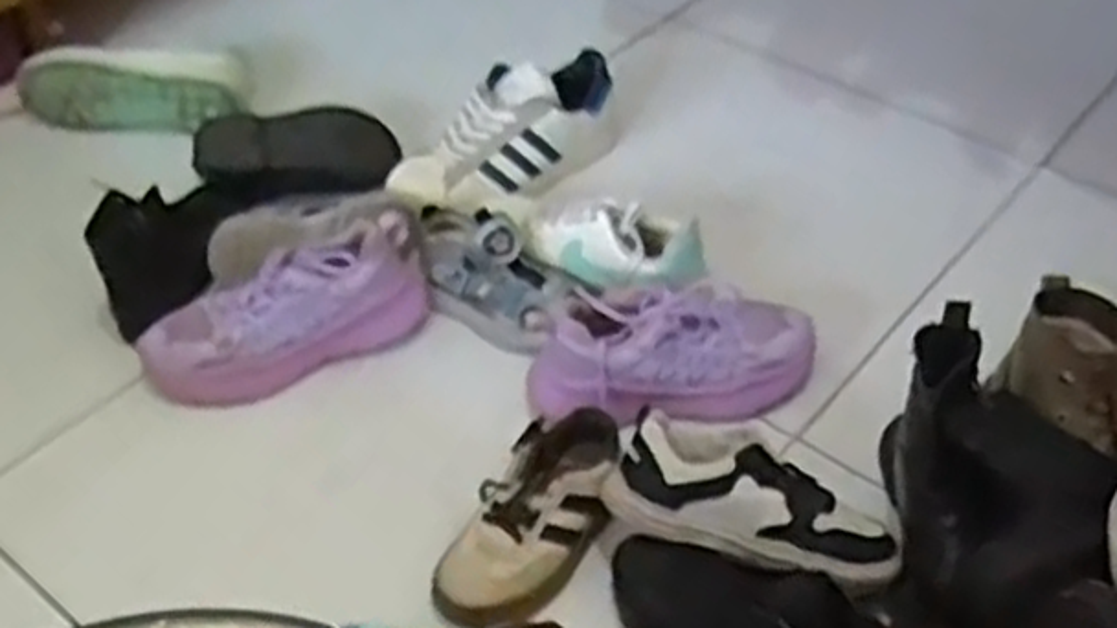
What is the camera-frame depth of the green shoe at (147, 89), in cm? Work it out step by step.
Edges: (16, 84), (250, 95)
True span across the line of sight ≈ 26.4 cm
Span in pixels = √((250 - 16)² + (95 - 84)²) = 234 px
Focal length ≈ 1190 px
Distance from the camera = focal length × true span / span in pixels = 1190 × 26.4 / 234 = 134.3 cm
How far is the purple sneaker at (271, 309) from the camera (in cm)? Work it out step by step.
Edges: (145, 371), (421, 256)
True span across the line of sight ≈ 26.7 cm
Span in pixels = √((421 - 145)² + (371 - 256)²) = 299 px
Distance from the camera = focal length × true span / span in pixels = 1190 × 26.7 / 299 = 106.3 cm
